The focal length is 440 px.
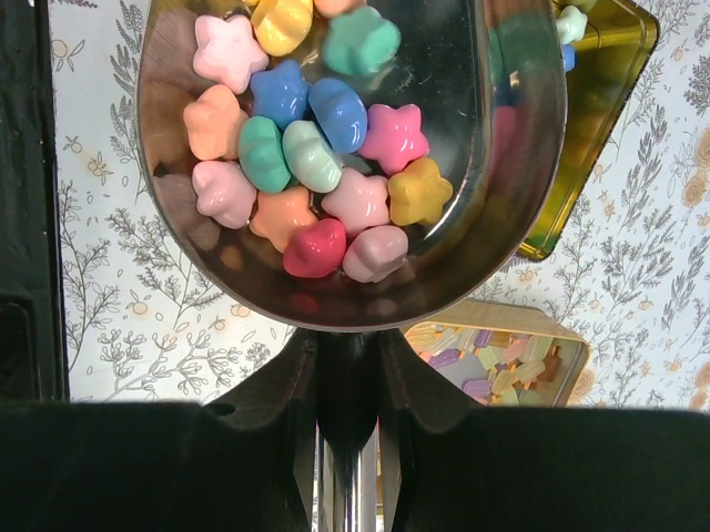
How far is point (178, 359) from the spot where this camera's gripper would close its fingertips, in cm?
21.8

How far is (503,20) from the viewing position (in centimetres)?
12.5

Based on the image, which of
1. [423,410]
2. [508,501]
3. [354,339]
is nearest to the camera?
[508,501]

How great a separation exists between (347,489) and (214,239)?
76 mm

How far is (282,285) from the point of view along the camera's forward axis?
12.5cm

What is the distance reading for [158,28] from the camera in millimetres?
111

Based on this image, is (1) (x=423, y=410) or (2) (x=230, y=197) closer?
(1) (x=423, y=410)

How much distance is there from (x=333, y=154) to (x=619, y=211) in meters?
0.366

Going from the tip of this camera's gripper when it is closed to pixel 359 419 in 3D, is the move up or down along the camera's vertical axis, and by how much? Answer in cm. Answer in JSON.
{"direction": "down", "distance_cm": 2.1}

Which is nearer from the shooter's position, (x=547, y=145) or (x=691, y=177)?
(x=547, y=145)

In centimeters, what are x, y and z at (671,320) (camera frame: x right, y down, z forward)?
(34.5, 5.4, 47.0)

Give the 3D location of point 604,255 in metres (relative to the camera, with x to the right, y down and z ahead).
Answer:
(0.233, -0.014, 0.406)

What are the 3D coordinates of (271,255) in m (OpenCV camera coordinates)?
(-0.025, -0.005, 0.130)

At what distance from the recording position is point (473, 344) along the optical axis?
386 mm

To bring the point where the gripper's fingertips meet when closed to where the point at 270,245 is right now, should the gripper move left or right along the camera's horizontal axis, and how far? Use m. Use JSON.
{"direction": "left", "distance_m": 0.024}

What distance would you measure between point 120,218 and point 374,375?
0.741 ft

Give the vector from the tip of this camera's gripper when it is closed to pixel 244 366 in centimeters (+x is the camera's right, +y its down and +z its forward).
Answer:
(-8.4, 5.5, 18.7)

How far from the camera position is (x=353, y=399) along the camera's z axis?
0.384 ft

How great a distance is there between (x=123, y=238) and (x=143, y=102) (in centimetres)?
19.3

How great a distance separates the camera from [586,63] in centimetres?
31.6

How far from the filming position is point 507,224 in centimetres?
12.5

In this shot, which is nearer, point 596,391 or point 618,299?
point 618,299

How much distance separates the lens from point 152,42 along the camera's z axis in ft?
0.364

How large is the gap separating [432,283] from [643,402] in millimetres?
519

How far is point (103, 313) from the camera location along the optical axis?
291 millimetres

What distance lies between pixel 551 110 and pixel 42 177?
275 millimetres

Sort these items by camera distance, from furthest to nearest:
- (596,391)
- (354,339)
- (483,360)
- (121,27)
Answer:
1. (596,391)
2. (483,360)
3. (121,27)
4. (354,339)
